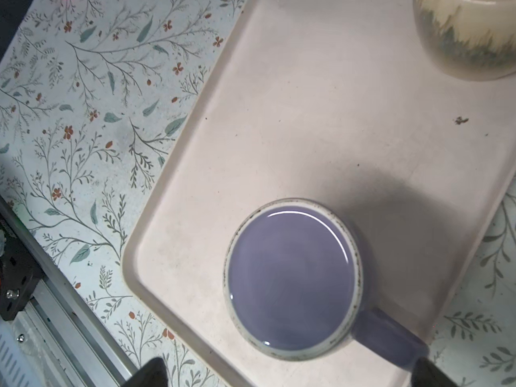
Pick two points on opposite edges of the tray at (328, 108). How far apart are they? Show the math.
True size ≈ 27.1 cm
Opposite edges: (187, 121), (468, 262)
Apparent size = √((468 - 187)² + (262 - 121)²) = 314 px
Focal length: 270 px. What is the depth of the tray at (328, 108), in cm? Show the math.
Distance = focal length × true size / apparent size = 270 × 27.1 / 314 = 23.3 cm
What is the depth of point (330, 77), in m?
0.236
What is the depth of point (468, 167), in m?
0.189
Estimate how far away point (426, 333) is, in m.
0.178
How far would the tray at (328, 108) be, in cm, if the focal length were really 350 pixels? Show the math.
Distance = focal length × true size / apparent size = 350 × 27.1 / 314 = 30.2 cm
